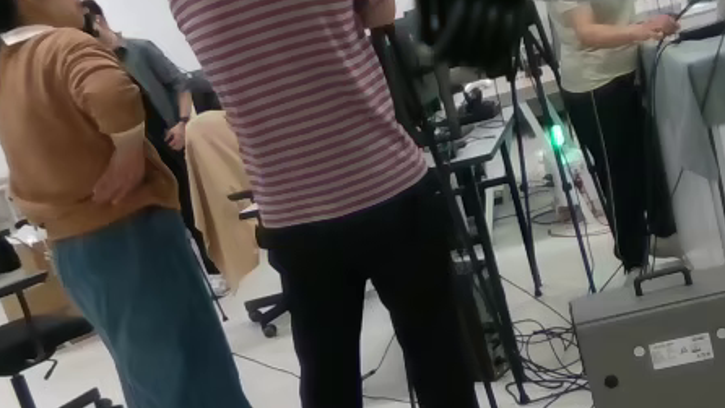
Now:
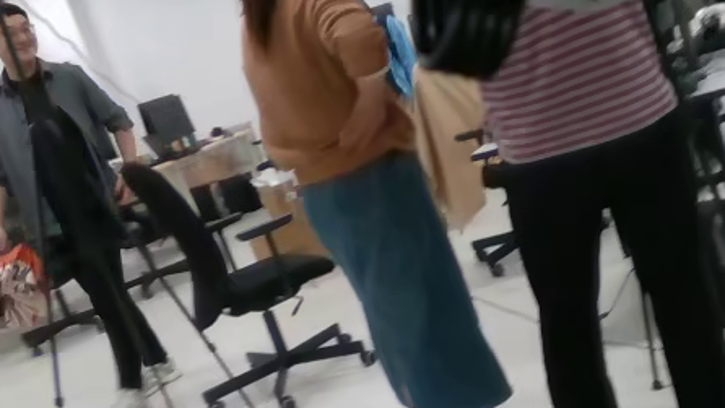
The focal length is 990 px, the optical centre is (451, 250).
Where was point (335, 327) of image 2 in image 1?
[94, 392]
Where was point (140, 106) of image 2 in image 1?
out of view
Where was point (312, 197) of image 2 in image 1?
[63, 253]
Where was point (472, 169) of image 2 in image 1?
[245, 229]
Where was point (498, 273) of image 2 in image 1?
[270, 334]
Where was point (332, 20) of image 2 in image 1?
[83, 75]
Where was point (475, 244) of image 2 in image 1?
[248, 305]
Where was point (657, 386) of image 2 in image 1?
out of view
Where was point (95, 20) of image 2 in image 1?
out of view
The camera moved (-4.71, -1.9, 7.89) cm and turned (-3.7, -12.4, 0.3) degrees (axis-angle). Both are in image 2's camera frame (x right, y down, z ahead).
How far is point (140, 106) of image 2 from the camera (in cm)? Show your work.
Same point in image 1: out of view, so can't triangulate
Depth ≈ 750.3 cm
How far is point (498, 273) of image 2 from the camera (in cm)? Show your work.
Same point in image 1: (270, 334)
Lens distortion: small
Without the rotation = (270, 334) rotated by (3.7, 12.4, -0.3) degrees = (487, 269)
Parallax in x = 487 - 498 = -11 px
Pixels from centre = 487 - 451 = 36 px
Depth = (focal length × move right - pixels from centre × move ahead) / parallax = (990 × (-4.71) - 36 × 7.89) / (-11) = (-4662.9 - 284.04) / (-11) = -4946.94 / (-11) = 449.7 cm
